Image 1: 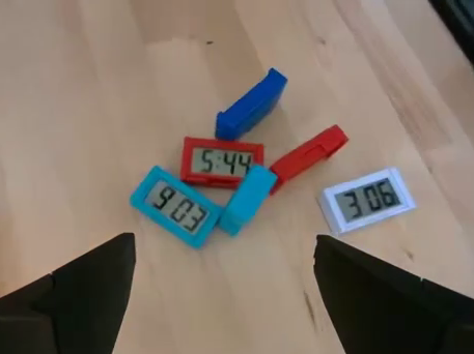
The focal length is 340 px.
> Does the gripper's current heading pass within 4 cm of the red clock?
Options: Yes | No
Yes
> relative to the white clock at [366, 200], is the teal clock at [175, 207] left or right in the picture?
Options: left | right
left
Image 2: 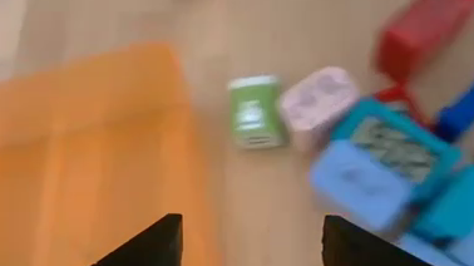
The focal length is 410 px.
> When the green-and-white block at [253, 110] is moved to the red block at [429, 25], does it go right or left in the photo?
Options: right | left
right
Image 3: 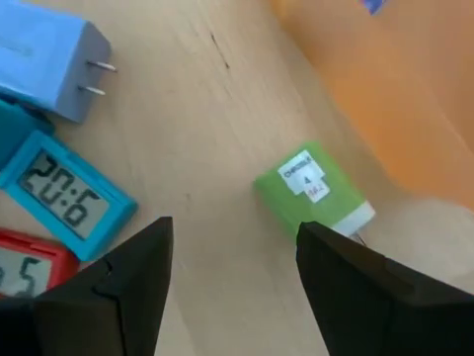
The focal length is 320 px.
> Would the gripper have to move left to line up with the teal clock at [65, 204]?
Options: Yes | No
Yes
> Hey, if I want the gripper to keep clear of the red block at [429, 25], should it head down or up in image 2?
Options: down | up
down
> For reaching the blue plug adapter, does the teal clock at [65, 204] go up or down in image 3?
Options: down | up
up
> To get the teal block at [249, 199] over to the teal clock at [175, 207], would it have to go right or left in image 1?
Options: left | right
left
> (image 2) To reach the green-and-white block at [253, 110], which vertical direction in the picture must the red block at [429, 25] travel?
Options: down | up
down
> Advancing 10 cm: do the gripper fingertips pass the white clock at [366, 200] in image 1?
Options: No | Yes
No
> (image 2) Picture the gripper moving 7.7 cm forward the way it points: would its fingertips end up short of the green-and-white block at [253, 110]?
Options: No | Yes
Yes
